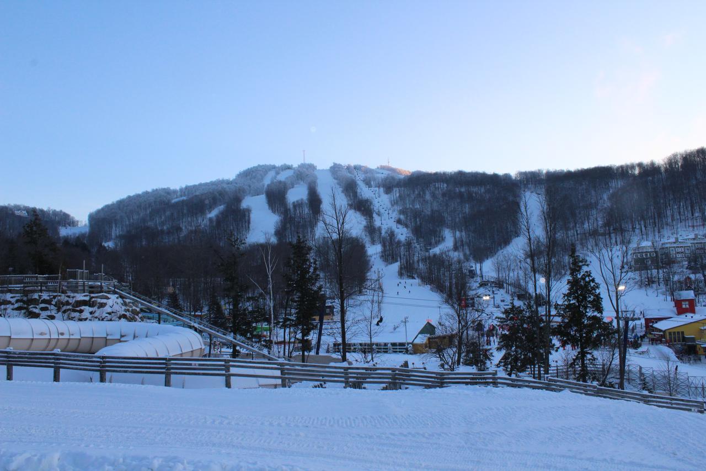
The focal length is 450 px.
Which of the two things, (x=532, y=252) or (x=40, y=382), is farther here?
(x=532, y=252)

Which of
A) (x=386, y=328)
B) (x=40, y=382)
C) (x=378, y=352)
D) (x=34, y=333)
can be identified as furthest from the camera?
(x=386, y=328)

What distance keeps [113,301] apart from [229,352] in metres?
8.25

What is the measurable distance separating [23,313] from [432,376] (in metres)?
27.9

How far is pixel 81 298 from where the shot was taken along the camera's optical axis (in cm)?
2938

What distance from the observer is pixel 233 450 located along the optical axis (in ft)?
22.3

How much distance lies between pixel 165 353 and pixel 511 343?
18.7 m

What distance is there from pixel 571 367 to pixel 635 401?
11.6 meters

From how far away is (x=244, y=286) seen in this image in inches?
1287

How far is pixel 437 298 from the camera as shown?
7819 centimetres

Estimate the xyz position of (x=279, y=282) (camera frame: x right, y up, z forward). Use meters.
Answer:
(-9.71, -6.23, 59.72)

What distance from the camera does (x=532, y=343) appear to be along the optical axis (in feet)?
84.0

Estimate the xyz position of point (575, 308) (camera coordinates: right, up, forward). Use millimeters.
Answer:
(11989, -3932, 24281)

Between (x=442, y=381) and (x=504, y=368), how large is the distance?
53.8 ft

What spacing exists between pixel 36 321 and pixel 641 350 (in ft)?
166

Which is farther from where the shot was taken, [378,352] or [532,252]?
[378,352]

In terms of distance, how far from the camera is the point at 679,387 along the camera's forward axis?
27.1 m

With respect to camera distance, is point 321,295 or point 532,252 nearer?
point 532,252

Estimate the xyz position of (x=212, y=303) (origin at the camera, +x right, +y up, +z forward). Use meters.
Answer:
(-12.58, -6.10, 40.12)

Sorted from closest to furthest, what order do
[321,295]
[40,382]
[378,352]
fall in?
[40,382] → [321,295] → [378,352]

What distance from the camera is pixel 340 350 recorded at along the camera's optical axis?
41344 millimetres

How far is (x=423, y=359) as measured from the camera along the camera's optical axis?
3669cm

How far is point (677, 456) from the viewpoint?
7.11 metres
